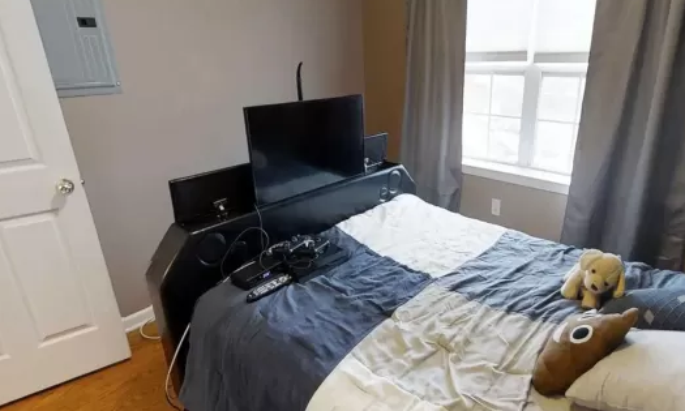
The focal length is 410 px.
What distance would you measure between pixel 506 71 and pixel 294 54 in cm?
138

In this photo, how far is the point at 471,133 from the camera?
2.82 meters

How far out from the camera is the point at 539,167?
2515mm

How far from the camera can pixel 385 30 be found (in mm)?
3042

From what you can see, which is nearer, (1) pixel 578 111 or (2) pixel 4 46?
(2) pixel 4 46

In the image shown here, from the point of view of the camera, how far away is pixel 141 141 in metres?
2.34

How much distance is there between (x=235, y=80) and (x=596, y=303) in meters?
2.25

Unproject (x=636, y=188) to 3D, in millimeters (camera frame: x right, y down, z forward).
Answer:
(1476, -85, 1895)

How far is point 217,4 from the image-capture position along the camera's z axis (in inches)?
96.3

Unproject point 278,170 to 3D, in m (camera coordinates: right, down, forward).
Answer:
(-0.25, -0.15, 1.81)

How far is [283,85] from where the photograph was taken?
9.18 feet

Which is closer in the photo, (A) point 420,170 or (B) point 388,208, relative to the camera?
(B) point 388,208

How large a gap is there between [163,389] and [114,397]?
20 cm

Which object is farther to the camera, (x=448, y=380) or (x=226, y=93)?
(x=226, y=93)

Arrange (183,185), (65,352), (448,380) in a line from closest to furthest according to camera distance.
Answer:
(448,380)
(183,185)
(65,352)

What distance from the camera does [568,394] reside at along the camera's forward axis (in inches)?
34.7

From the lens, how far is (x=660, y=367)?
31.9 inches

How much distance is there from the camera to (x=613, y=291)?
48.0 inches

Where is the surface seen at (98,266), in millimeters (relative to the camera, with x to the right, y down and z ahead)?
(-1093, 287, 2058)

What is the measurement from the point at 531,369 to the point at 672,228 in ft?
4.90

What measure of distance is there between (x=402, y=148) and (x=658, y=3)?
1690 millimetres

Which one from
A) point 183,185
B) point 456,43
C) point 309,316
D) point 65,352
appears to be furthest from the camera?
point 456,43

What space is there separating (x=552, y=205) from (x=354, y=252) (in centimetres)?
141
